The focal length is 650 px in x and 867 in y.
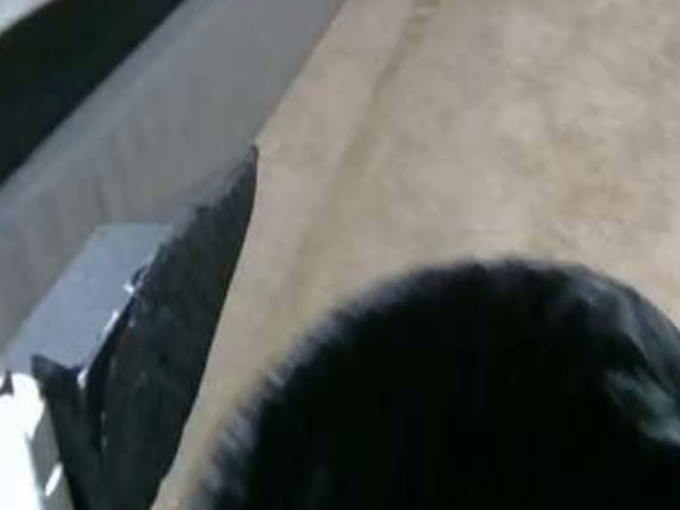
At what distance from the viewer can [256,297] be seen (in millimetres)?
753

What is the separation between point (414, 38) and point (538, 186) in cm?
36.9

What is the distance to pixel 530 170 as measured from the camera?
86.4cm

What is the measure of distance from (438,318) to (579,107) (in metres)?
0.712

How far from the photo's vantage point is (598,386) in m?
0.331

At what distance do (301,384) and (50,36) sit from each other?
1.283ft

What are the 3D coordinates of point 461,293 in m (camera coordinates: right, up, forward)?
(0.067, -0.015, 0.347)

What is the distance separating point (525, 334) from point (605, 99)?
72.6 cm

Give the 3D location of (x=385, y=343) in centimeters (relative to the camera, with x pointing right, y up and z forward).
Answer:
(2.5, -3.5, 34.7)

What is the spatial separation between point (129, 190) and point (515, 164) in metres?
0.491

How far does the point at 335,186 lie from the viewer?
86.9 centimetres

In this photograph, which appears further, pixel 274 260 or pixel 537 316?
pixel 274 260

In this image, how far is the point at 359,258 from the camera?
78.0 centimetres

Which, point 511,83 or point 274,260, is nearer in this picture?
point 274,260

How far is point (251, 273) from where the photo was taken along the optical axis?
77.7cm

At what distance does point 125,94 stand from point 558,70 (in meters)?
0.684

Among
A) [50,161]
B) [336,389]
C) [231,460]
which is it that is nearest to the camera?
[231,460]

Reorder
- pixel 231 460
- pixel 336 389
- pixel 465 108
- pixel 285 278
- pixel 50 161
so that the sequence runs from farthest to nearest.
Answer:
1. pixel 465 108
2. pixel 285 278
3. pixel 50 161
4. pixel 336 389
5. pixel 231 460

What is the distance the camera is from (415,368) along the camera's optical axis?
35.9 cm

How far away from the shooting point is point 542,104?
966 millimetres

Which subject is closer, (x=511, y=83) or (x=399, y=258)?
(x=399, y=258)

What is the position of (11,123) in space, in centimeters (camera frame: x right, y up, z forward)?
(-25.8, 8.1, 56.0)

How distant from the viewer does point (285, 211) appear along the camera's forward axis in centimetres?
84.5
